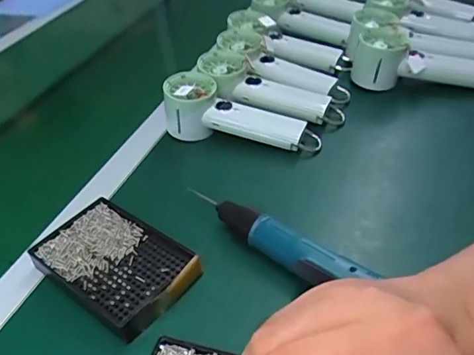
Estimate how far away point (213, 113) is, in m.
0.528
